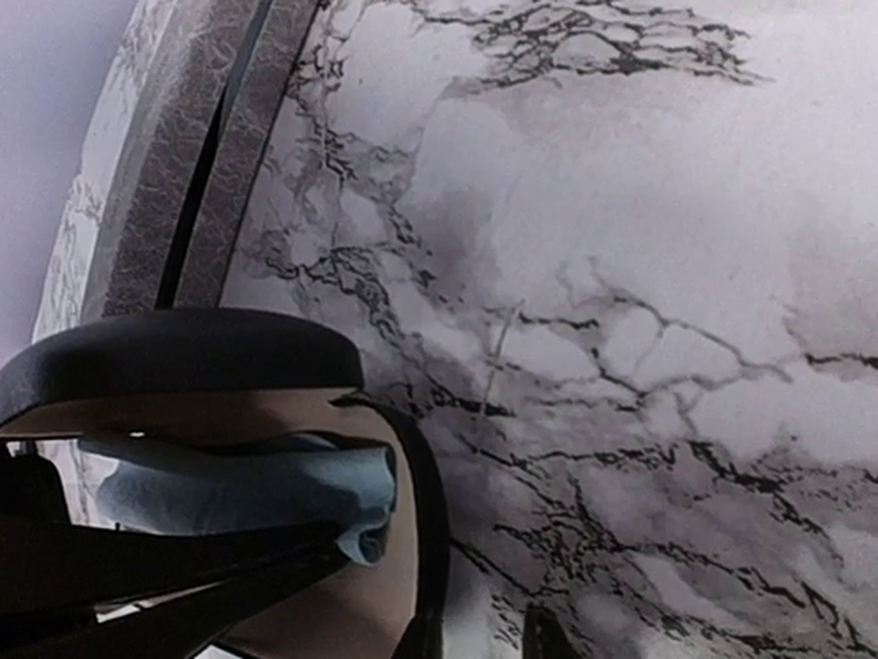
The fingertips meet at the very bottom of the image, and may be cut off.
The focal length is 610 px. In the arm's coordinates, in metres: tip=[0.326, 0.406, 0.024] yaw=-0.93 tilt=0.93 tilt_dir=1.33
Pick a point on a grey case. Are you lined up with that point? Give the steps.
Grey case: pixel (207, 124)
Spot straight below the gripper: (525, 625)
Offset right in the picture ≈ -0.098 m
Offset up in the picture ≈ 0.133 m
Picture right, in the arm's axes = (cos(yaw), sin(yaw)) = (cos(-0.93), sin(-0.93)) = (0.598, -0.802)
Picture up, in the arm's axes = (-sin(yaw), cos(yaw)) = (0.802, 0.598)
Move = offset right · picture right + offset up · picture up = -0.098 · (0.598, -0.802) + 0.133 · (0.802, 0.598) = (0.048, 0.158) m
Goal = tip + move = (0.326, 0.406) + (0.048, 0.158) = (0.374, 0.564) m
Length of the move = √(0.048² + 0.158²) = 0.165 m
Lined up (within 0.02 m)? 0.165 ≥ 0.02, so no
